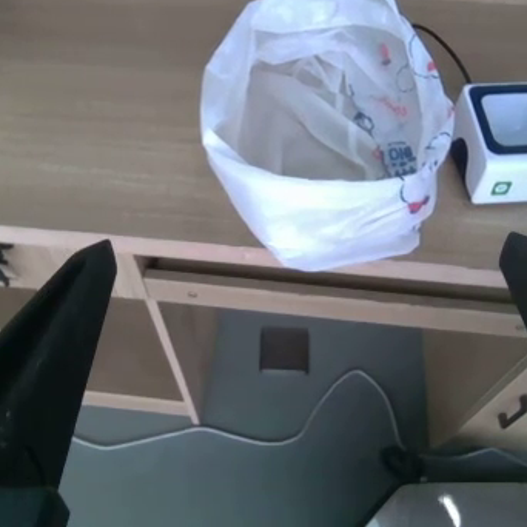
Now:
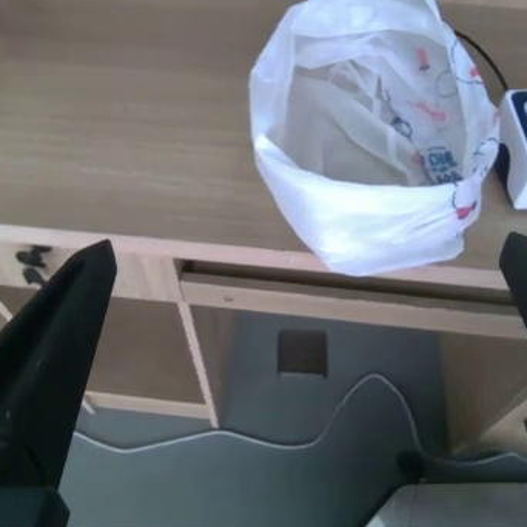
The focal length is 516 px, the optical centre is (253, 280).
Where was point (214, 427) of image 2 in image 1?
[195, 424]
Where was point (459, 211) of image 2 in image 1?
[411, 206]
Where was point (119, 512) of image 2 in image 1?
[99, 509]
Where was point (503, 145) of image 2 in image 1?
[459, 140]
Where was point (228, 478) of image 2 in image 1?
[209, 474]
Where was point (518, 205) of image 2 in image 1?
[475, 200]
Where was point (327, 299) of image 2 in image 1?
[290, 295]
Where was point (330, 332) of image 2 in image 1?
[312, 329]
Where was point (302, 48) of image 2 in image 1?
[263, 44]
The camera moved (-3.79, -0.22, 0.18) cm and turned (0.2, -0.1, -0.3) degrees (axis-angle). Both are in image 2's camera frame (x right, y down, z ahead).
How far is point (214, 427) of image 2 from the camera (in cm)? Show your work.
Match in image 1: (195, 424)
Lens distortion: small
Corrected for the turn = (195, 424) rotated by (-0.2, 0.1, 0.3) degrees = (195, 426)
Shift in x = 195 - 214 = -19 px
Pixels from centre = 195 - 253 = -58 px
Depth = (focal length * move right - pixels from centre * move ahead) / shift = (516 * (-3.79) - (-58) * 0.18) / (-19) = (-1955.64 - (-10.44)) / (-19) = -1945.2 / (-19) = 102.4 cm
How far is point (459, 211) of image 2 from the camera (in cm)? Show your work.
Match in image 1: (411, 206)
Lens distortion: small
Corrected for the turn = (411, 206) rotated by (-0.2, 0.1, 0.3) degrees = (412, 209)
Shift in x = 412 - 459 = -47 px
Pixels from centre = 412 - 253 = 159 px
Depth = (focal length * move right - pixels from centre * move ahead) / shift = (516 * (-3.79) - 159 * 0.18) / (-47) = (-1955.64 - 28.62) / (-47) = -1984.26 / (-47) = 42.2 cm
